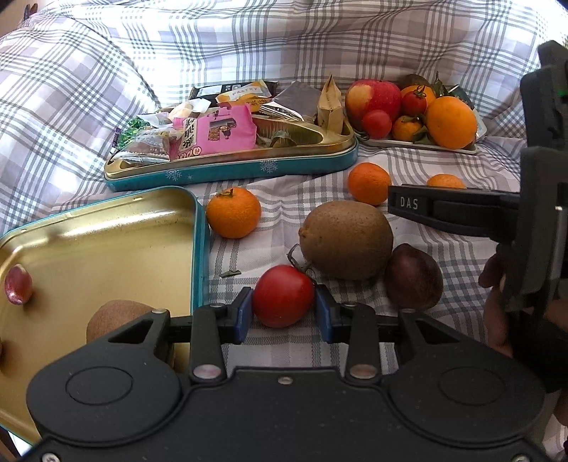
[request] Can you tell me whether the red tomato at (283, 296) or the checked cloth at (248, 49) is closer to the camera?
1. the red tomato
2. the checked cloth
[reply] 1.
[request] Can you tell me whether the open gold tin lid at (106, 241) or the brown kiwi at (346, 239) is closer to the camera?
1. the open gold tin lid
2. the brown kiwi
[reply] 2.
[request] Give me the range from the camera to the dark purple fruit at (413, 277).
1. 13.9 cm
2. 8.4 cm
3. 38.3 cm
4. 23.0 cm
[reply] 1.
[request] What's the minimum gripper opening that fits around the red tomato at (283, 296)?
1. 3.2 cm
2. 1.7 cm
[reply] 1.
